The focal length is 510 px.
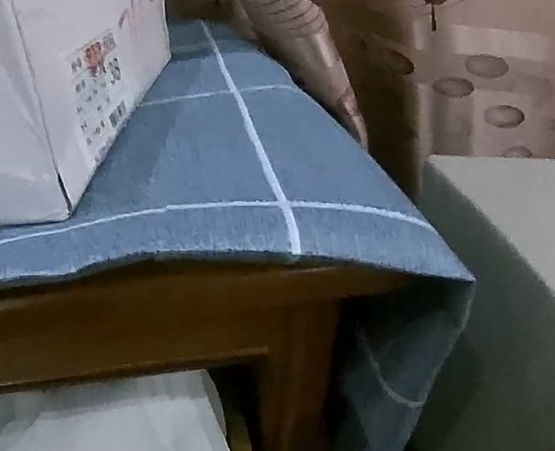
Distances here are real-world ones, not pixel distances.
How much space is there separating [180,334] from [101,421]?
0.250 ft

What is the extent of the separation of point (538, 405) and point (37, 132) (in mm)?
219

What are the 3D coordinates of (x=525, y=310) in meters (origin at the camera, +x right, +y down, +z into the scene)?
(0.112, 0.030, 0.204)

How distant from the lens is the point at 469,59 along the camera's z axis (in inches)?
15.97

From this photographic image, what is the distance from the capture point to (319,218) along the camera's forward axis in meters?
0.149

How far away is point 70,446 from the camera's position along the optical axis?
22.0 centimetres

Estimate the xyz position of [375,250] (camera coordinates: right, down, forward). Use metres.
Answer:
(0.029, 0.006, 0.146)

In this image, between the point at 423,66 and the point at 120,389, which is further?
the point at 423,66

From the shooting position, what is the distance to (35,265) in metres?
0.124

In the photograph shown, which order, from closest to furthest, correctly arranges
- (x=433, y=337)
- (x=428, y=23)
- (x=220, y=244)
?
1. (x=220, y=244)
2. (x=433, y=337)
3. (x=428, y=23)

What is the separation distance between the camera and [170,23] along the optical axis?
18.56 inches

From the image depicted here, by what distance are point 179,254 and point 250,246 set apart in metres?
0.019

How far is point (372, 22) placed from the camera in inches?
17.10

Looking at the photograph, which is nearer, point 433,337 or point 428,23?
point 433,337

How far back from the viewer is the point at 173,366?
0.217 m

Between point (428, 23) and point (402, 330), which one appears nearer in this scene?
point (402, 330)

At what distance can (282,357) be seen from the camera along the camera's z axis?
22.7 cm

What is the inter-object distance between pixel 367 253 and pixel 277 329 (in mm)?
84

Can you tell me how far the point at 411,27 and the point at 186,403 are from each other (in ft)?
1.149

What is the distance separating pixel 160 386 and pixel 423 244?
160 millimetres

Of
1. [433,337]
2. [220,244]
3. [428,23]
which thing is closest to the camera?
[220,244]

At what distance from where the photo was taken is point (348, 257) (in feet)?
0.465

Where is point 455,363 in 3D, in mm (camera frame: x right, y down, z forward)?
(100, 69, 259)
